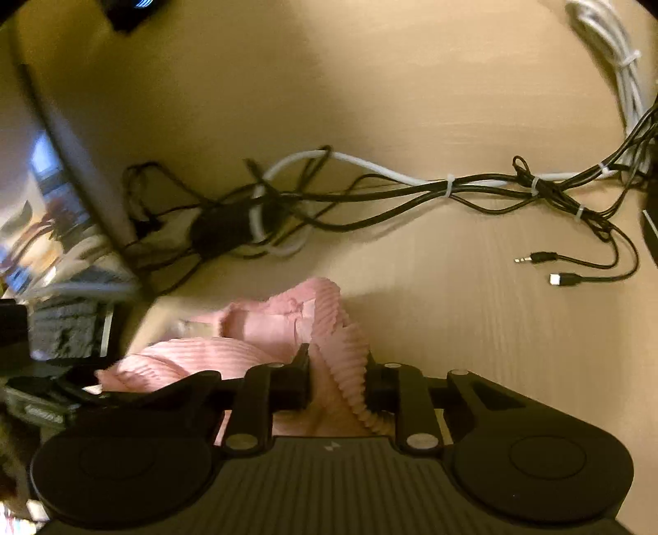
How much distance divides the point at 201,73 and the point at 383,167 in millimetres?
210

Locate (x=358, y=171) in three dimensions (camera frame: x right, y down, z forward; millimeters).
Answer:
(25, -106, 282)

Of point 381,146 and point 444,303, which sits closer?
point 444,303

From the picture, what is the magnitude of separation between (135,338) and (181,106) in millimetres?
271

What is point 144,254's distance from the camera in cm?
37.1

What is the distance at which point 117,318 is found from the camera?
1.056ft

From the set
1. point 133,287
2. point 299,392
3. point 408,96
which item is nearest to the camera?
point 299,392

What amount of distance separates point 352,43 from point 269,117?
0.111 meters

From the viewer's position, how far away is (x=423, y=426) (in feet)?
0.200

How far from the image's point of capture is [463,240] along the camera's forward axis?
9.01 inches

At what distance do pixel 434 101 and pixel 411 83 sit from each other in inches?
0.98

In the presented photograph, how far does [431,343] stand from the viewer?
7.33 inches

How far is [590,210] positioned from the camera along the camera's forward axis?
0.178m

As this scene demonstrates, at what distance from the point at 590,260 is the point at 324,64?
0.877 feet

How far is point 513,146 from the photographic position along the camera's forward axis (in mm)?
219

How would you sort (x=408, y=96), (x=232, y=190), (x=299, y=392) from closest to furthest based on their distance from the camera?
(x=299, y=392), (x=408, y=96), (x=232, y=190)

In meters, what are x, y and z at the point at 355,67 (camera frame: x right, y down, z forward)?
(0.020, -0.180, 0.213)

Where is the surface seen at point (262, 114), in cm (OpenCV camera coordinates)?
(-6.9, -16.6, 26.7)

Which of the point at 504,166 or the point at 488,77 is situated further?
the point at 504,166

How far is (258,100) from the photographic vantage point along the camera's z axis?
255 mm

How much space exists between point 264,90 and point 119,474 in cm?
30.2

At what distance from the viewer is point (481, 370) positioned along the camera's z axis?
0.162 m
